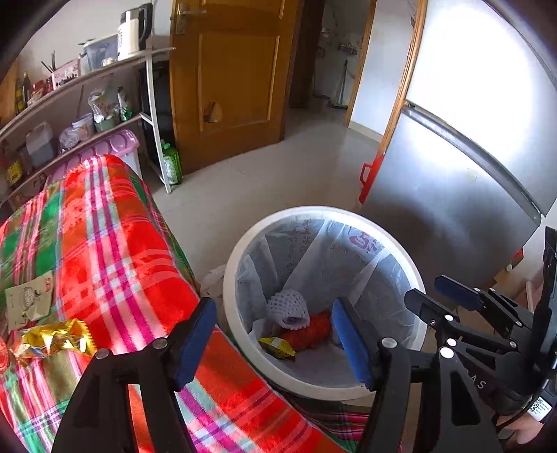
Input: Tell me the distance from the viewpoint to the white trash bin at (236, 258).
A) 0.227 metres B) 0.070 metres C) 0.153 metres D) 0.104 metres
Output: A) 0.227 metres
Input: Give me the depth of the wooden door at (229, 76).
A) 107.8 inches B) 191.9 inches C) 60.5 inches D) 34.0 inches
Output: D) 34.0 inches
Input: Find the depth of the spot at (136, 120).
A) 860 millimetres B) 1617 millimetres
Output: A) 860 millimetres
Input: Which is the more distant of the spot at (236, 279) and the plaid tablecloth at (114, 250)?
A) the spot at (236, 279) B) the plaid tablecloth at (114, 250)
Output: A) the spot at (236, 279)
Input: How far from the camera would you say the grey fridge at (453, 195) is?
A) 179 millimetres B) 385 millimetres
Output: B) 385 millimetres
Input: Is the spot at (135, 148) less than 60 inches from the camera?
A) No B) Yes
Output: B) Yes
